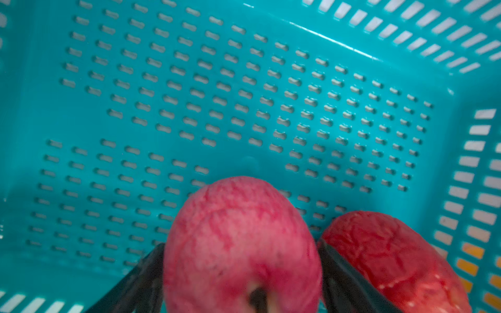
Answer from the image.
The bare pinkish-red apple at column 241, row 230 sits 4.4 centimetres from the gripper's fingertips.
